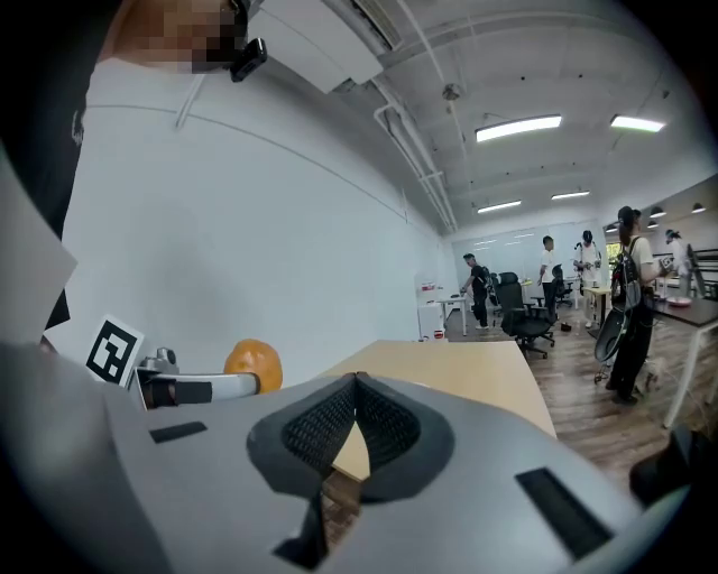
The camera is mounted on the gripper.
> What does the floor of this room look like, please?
The floor is brownish and looks like wood planks.
> What distance is the orange at <254, 364> from the camera at? Round it.
around 15 centimetres
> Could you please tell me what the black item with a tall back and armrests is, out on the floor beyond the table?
It is a black office chair.
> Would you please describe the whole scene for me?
This is a wide fisheye view past a grey gripper with dark, textured fingers, with a pale wooden tabletop just beyond it. A round orange object and a black-and-white square marker are on the left in front of a plain white wall. On the right, several people are standing around desks and chairs in a large, bright room.
